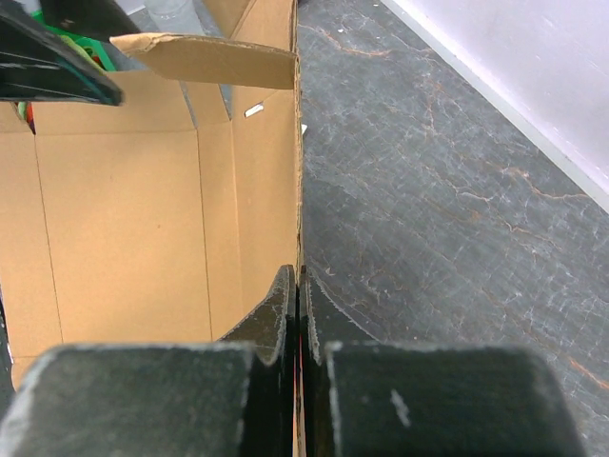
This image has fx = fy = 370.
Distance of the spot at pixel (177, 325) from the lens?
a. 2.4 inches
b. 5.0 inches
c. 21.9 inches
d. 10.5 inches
d
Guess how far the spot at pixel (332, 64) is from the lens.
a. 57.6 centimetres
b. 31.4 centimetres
a
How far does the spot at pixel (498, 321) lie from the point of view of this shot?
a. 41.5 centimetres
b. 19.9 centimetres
a
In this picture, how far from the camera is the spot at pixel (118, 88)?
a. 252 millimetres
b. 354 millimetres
a
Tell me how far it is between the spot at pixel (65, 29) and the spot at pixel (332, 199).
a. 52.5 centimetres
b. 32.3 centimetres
b
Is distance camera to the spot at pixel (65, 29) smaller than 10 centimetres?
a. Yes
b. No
b
